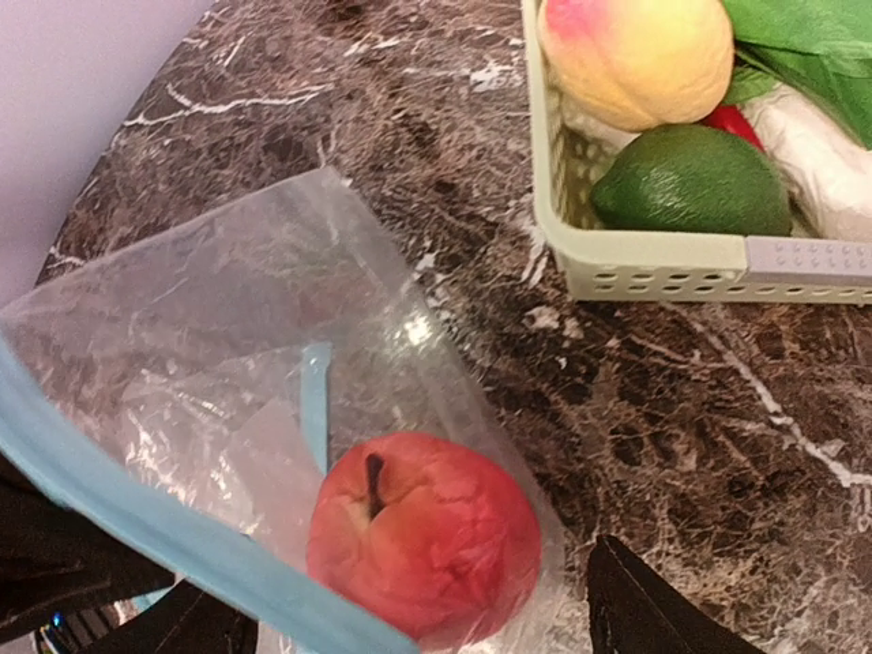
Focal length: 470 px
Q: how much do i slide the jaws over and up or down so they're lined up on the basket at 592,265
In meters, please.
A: Right: 0.048 metres; up: 0.048 metres.
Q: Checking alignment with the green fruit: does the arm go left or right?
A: Right.
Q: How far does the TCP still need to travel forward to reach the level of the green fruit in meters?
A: 0.089 metres.
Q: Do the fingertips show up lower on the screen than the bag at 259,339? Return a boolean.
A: True.
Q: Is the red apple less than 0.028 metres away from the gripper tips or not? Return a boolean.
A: True
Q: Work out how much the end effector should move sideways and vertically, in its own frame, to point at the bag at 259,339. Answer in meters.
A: Left: 0.096 metres; down: 0.031 metres.
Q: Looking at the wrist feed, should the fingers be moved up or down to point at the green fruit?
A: Up.
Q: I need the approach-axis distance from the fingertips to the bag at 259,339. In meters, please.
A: 0.169 metres.
